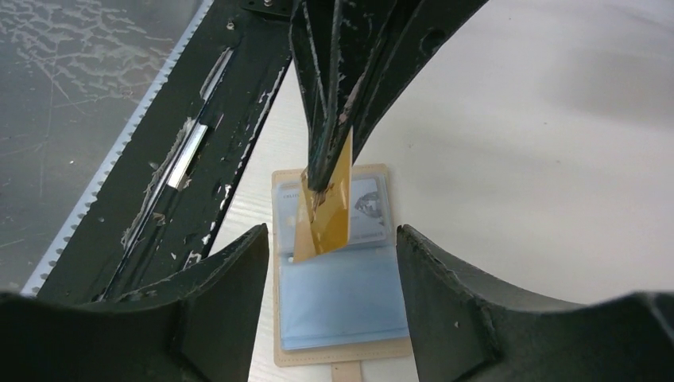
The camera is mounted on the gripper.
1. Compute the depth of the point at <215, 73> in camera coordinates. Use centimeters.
Roughly 35.8 cm.
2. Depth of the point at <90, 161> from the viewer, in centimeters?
Roughly 31.7 cm.
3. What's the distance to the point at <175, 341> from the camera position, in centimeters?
Roughly 6.2 cm.
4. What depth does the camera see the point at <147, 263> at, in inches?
Roughly 11.1 in.
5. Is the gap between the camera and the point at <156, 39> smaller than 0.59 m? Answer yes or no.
Yes.
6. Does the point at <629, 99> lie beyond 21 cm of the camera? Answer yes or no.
Yes.
